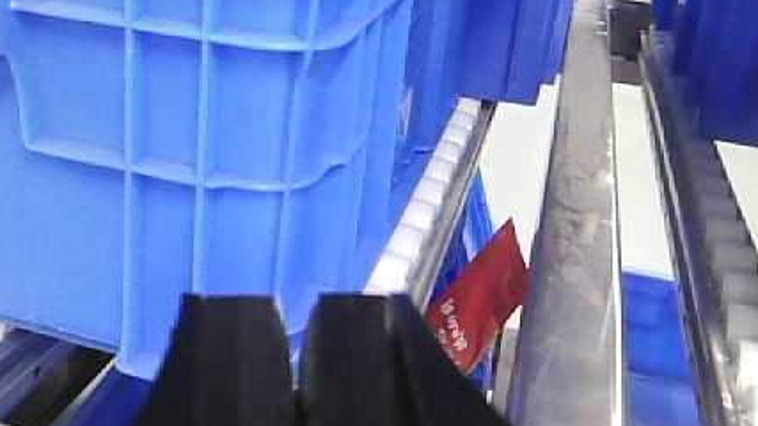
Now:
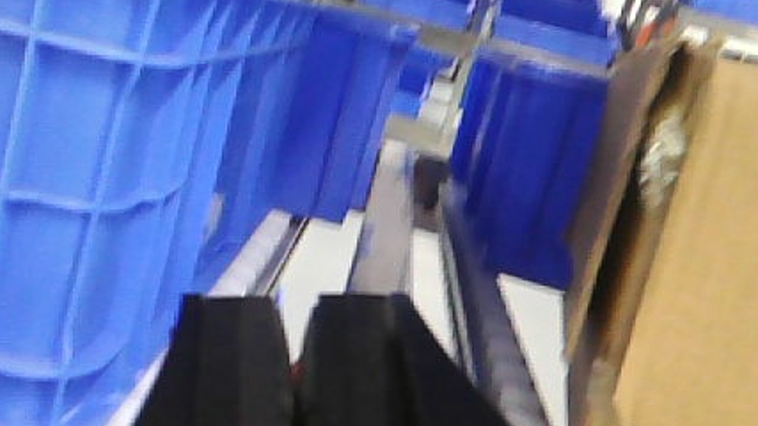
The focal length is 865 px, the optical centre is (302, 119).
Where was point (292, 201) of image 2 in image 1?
[480, 87]
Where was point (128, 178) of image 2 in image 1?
[314, 149]
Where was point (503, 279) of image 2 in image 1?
[720, 146]
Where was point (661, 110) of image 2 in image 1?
out of view
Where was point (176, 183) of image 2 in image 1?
[361, 136]
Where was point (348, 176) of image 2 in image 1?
[538, 54]
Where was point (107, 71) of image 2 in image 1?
[280, 60]
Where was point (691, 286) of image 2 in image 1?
out of view
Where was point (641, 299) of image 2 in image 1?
out of view
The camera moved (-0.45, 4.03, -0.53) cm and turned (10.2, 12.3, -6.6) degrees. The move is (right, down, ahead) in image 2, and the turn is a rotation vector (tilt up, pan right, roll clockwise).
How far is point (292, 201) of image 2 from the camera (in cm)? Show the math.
Same point in image 1: (480, 87)
Lens distortion: small
Corrected for the turn = (480, 87) rotated by (-10.2, -12.3, 6.6) degrees = (286, 251)
Shift in y = 251 - 201 = 50 px
Pixels from centre = 251 - 119 = 132 px
Depth = (focal length * move down - pixels from centre * move ahead) / shift = (865 * 4.03 - 132 * (-0.53)) / 50 = (3485.95 - (-69.96)) / 50 = 3555.91 / 50 = 71.1 cm
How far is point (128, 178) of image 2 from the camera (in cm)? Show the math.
Same point in image 1: (314, 149)
Lens distortion: small
Corrected for the turn = (314, 149) rotated by (-10.2, -12.3, 6.6) degrees = (111, 299)
Shift in y = 299 - 178 = 121 px
Pixels from centre = 299 - 119 = 180 px
Depth = (focal length * move down - pixels from centre * move ahead) / shift = (865 * 4.03 - 180 * (-0.53)) / 121 = (3485.95 - (-95.4)) / 121 = 3581.35 / 121 = 29.6 cm
